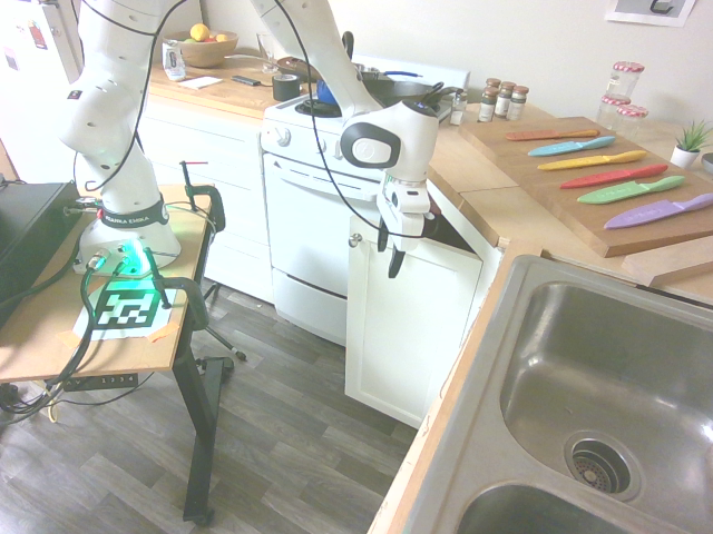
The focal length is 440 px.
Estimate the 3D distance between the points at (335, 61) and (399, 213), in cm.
29.9
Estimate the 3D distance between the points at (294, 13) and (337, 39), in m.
0.11
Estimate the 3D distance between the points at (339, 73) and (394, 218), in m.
0.29
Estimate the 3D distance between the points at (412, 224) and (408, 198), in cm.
4.8
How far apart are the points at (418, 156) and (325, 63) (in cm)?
23.8
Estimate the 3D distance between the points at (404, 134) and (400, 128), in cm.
1.3
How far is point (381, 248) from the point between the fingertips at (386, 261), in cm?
4.1
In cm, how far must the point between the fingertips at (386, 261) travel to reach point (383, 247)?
4.2
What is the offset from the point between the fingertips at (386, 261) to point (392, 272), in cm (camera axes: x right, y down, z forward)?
1.2, 2.2, -4.2
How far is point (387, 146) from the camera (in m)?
0.77
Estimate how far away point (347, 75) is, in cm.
82.1
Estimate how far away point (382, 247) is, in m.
1.01
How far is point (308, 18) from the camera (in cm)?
66.4
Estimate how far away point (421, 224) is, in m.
0.83
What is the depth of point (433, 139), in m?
0.79
